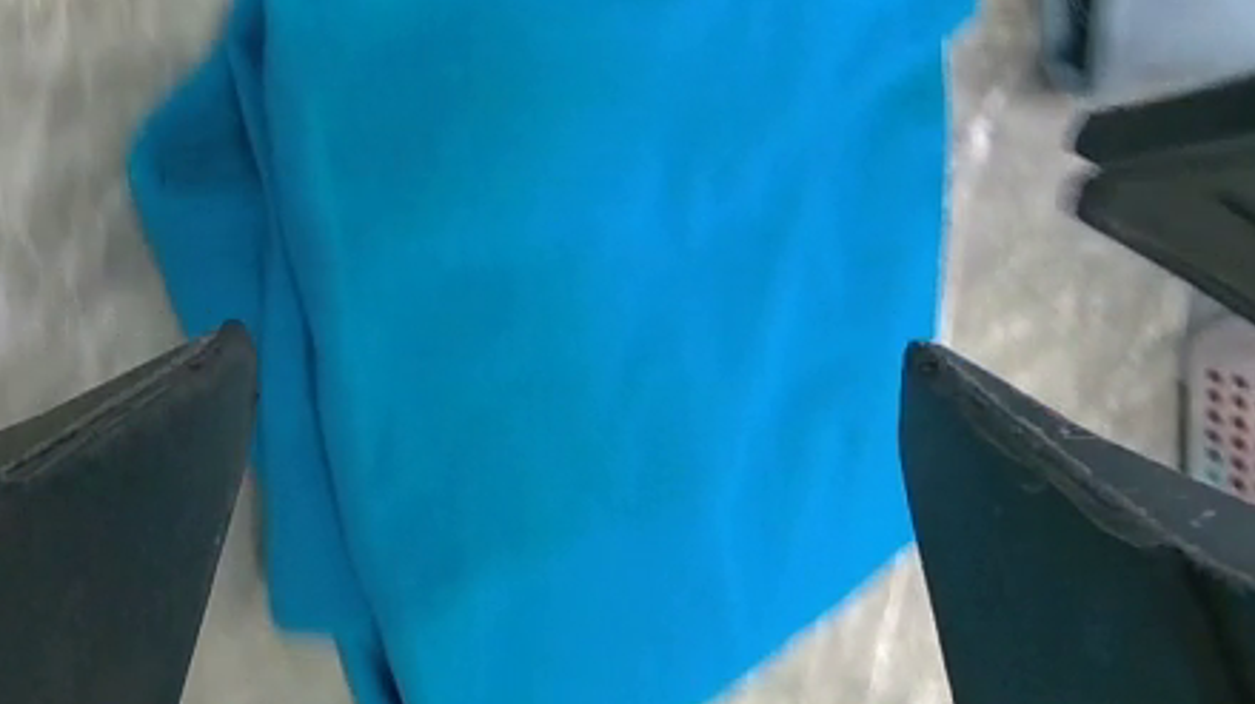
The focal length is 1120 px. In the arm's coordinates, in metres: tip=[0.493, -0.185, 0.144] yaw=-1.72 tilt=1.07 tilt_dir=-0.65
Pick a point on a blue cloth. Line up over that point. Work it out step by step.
Blue cloth: at (569, 215)
Going straight down, the gripper lands at: (257, 311)
Error right in the image ~ 0.077 m
Error up in the image ~ 0.021 m
Image right, in the arm's axes = (cos(yaw), sin(yaw)) = (cos(-1.72), sin(-1.72)) = (-0.149, -0.989)
Image up, in the arm's axes = (-sin(yaw), cos(yaw)) = (0.989, -0.149)
Move = error right * image right + error up * image up = 0.077 * (-0.149, -0.989) + 0.021 * (0.989, -0.149) = (0.009, -0.079) m
Goal = tip + move = (0.493, -0.185) + (0.009, -0.079) = (0.502, -0.264) m
Distance to move = sqrt(0.009**2 + (-0.079)**2) = 0.080 m
Lined up already (within 0.02 m)? 0.080 >= 0.02, so no
